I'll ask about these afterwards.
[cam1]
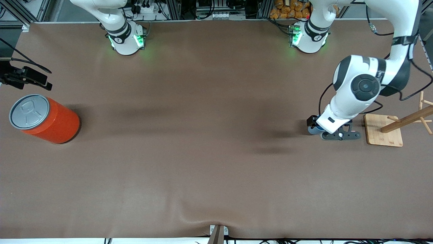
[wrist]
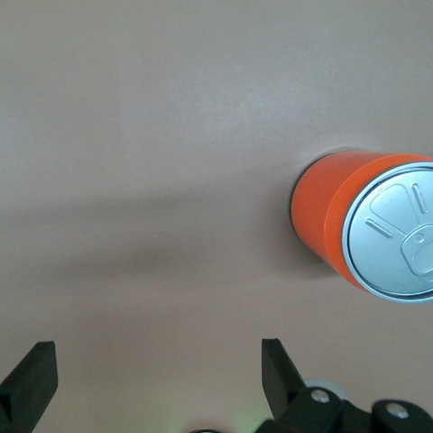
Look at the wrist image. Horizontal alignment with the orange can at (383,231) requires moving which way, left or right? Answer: right
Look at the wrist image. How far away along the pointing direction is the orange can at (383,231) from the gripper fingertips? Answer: about 0.229 metres
